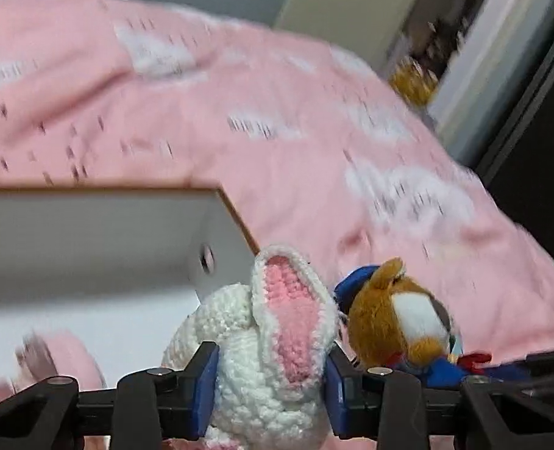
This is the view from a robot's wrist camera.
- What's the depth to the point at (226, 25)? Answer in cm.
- Close to 127.5 centimeters.
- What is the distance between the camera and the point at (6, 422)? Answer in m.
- About 0.072 meters from the camera.
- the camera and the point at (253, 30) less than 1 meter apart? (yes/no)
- no
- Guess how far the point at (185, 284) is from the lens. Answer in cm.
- Estimated at 46.2 centimeters.
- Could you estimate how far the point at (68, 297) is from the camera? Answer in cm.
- I'd say 38.4 centimeters.
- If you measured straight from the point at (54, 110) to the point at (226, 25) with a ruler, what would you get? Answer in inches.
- 33.6 inches or so.
